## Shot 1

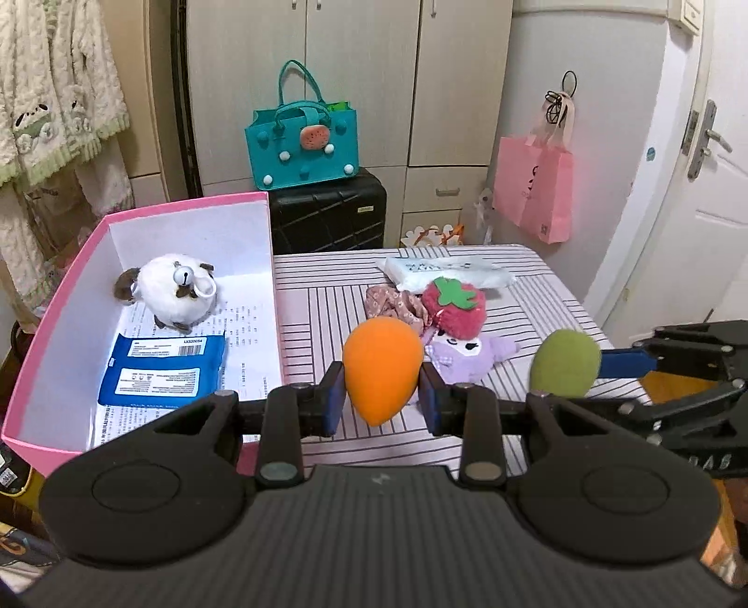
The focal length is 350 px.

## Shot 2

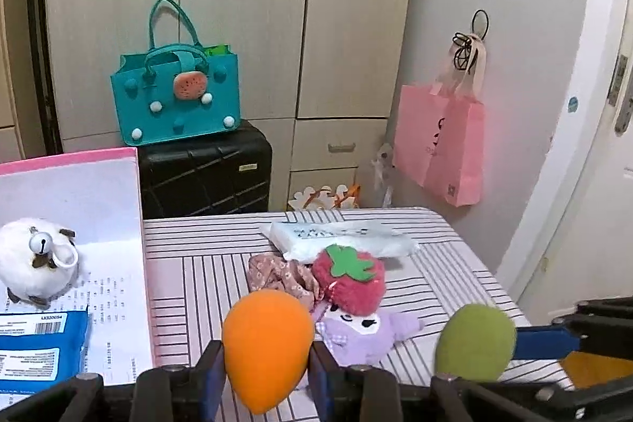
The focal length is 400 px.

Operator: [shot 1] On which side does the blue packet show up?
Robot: left
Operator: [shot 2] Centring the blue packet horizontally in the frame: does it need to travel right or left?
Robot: right
